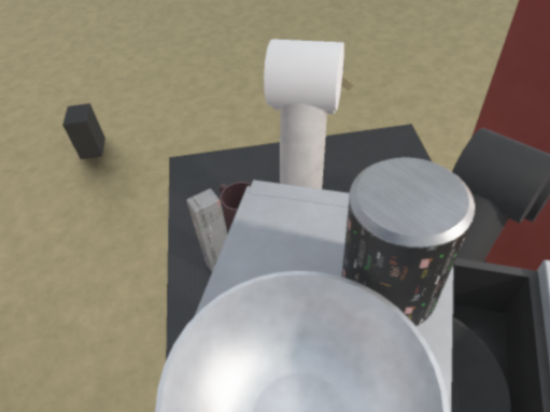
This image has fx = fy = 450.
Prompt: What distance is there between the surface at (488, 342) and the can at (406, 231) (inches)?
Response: 9.5

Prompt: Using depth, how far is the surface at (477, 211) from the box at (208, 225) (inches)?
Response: 17.1

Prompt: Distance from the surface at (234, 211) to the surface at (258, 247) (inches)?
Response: 19.9

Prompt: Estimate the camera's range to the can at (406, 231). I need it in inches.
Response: 10.1

